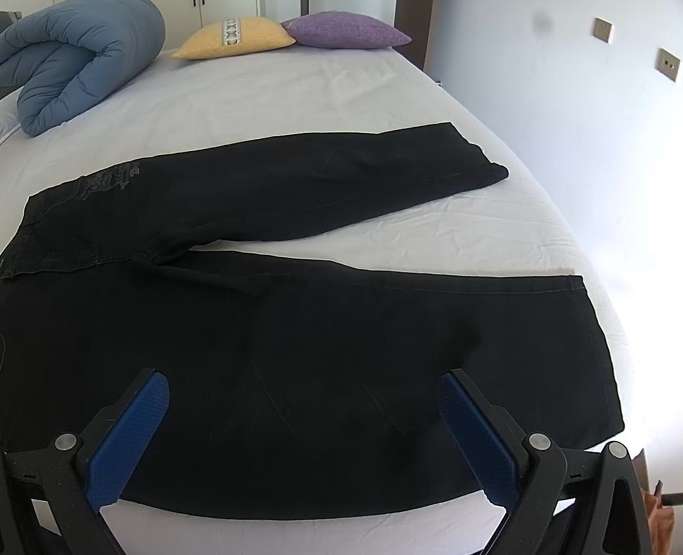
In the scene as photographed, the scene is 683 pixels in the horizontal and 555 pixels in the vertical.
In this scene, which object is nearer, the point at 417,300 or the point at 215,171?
the point at 417,300

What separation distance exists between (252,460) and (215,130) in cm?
56.9

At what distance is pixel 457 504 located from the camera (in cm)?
22.9

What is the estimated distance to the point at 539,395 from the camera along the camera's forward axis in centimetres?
28.9

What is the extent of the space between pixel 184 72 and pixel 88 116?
36.4 cm

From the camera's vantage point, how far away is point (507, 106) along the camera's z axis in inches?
60.05

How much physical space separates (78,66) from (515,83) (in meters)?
2.006

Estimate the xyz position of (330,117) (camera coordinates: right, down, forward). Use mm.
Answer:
(-15, -322, 599)

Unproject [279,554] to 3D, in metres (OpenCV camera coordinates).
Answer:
(-0.042, 0.229, 0.192)

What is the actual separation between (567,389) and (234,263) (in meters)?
0.422

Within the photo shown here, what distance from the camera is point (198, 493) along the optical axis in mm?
214

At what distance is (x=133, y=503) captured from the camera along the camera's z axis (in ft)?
0.638

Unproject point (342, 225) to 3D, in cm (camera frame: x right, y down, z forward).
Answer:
(0.2, -6.8, 42.1)

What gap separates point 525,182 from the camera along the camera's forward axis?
527 millimetres

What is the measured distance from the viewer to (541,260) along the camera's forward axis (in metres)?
0.406

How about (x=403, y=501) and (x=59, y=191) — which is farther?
(x=59, y=191)

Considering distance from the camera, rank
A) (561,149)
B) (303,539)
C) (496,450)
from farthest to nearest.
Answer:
1. (561,149)
2. (303,539)
3. (496,450)

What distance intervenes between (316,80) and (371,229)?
57.2cm

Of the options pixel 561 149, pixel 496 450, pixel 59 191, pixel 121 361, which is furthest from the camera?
pixel 561 149

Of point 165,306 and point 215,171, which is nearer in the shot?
point 165,306

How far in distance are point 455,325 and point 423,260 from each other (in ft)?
0.299

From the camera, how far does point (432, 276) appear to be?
379 mm

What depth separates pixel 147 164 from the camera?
1.548 ft
